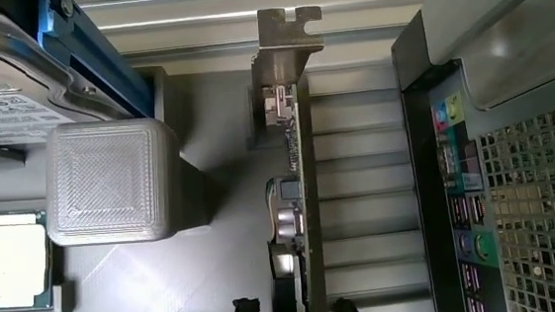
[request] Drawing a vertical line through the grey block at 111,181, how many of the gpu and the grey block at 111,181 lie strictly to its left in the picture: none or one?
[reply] none
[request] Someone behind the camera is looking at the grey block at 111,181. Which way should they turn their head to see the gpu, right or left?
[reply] right
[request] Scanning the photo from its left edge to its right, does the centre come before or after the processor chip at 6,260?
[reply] after
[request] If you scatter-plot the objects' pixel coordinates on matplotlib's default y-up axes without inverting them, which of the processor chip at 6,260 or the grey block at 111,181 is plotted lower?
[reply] the grey block
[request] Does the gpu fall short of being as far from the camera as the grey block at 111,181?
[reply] no
